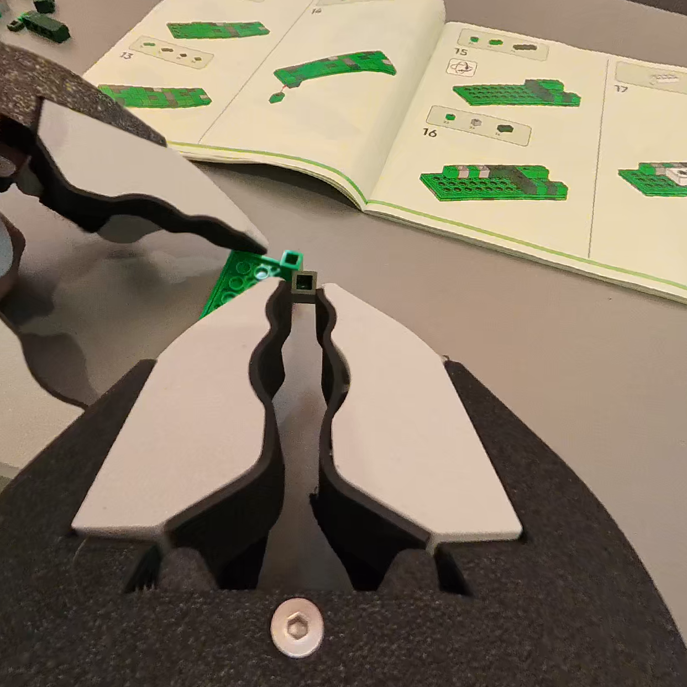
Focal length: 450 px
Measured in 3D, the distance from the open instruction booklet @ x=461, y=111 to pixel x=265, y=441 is 24 cm.
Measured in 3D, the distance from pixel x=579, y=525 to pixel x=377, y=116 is 22 cm.
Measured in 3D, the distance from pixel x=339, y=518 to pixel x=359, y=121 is 20 cm.
